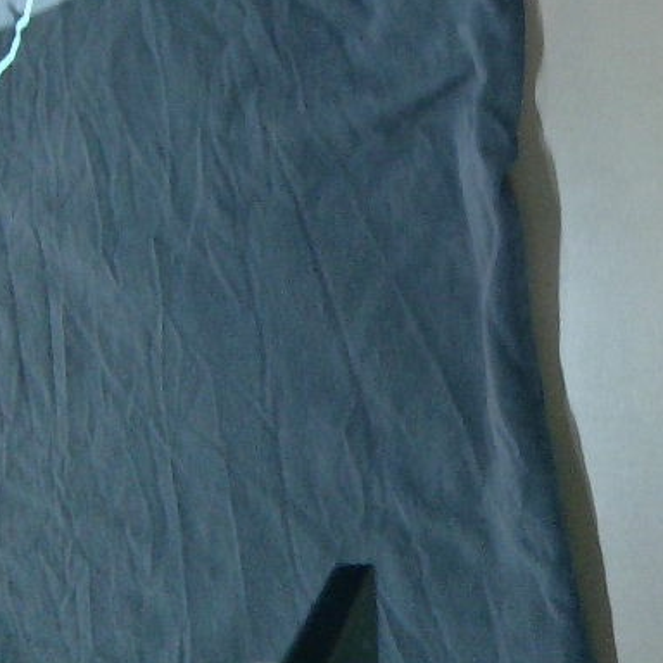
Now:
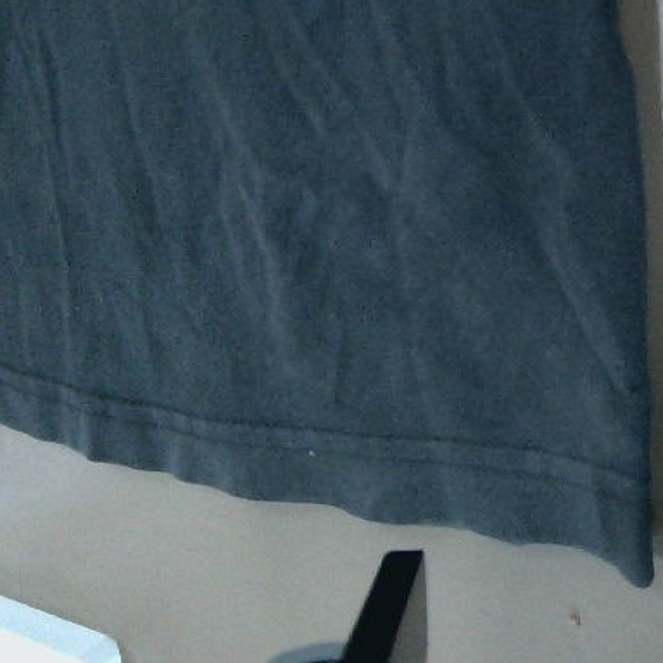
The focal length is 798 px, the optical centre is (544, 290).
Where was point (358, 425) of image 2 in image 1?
out of view
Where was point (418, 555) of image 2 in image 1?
on the gripper
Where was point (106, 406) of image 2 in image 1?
out of view
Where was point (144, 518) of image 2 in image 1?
out of view
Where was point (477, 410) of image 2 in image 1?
out of view
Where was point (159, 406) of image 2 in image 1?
out of view
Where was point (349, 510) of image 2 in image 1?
out of view
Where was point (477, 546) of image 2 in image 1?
out of view
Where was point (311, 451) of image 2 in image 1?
out of view
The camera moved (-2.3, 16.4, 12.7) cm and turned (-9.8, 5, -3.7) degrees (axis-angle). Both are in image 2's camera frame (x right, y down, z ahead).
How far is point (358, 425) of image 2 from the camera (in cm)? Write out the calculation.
Same point in image 1: out of view, so can't triangulate
Depth by eye: about 19.6 cm
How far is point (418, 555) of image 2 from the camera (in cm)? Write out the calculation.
Same point in image 1: it moves with the camera, so can't triangulate
Depth by eye: about 13.8 cm
